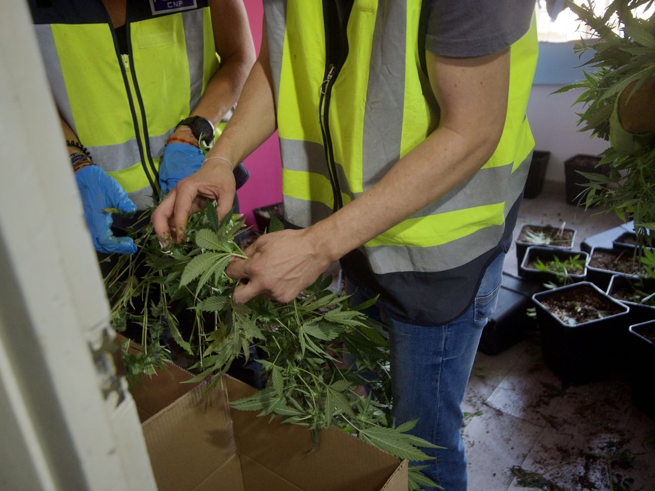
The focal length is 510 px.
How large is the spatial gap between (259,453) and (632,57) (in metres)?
1.24

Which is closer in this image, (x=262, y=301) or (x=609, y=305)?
(x=262, y=301)

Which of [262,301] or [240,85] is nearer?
[262,301]

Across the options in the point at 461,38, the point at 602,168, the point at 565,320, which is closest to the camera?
the point at 461,38

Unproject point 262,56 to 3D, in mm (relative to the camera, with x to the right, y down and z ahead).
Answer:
(-163, -469, 1279)

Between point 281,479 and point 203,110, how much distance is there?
1.03 meters

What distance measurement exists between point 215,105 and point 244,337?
0.84 meters

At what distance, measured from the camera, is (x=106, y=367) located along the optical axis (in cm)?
37

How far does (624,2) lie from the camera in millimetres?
1129

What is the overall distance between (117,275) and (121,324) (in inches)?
8.7

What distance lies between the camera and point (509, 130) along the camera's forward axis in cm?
102

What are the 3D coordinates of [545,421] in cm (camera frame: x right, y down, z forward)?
(92, 74, 219)

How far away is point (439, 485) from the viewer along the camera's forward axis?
1.25m

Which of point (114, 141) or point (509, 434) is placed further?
point (509, 434)

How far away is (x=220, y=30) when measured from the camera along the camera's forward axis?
1.60 m

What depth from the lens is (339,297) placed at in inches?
41.2

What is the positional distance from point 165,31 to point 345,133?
71 centimetres

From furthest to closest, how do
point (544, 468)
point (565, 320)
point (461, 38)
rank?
1. point (565, 320)
2. point (544, 468)
3. point (461, 38)

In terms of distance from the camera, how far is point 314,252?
36.6 inches

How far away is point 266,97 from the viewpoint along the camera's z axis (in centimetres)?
126

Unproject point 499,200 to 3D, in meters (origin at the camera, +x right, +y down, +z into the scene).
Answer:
(0.35, -0.09, 1.07)

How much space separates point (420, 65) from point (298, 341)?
0.58 meters

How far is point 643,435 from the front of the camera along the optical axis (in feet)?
6.81
